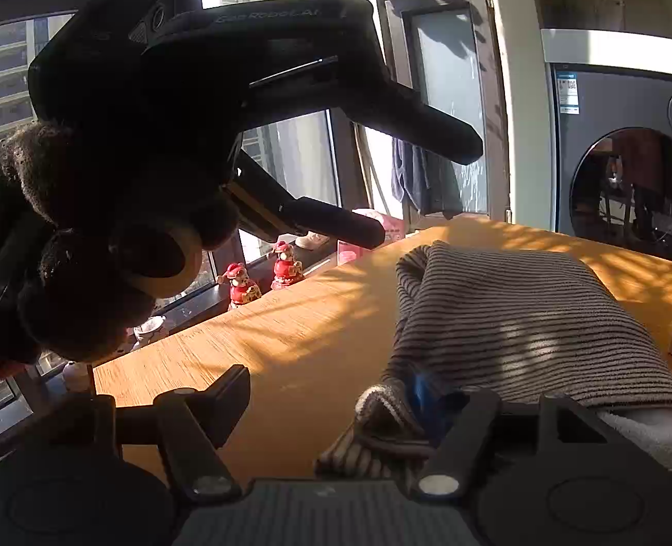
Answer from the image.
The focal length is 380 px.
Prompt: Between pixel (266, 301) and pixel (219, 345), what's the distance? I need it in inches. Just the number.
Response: 3.2

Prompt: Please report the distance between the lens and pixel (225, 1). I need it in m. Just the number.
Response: 0.979

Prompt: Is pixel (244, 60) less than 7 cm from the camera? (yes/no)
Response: no

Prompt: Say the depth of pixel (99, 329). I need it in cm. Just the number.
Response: 12.6

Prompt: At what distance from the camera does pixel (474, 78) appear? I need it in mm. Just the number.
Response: 1184

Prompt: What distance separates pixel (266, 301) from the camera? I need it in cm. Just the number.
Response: 37.5

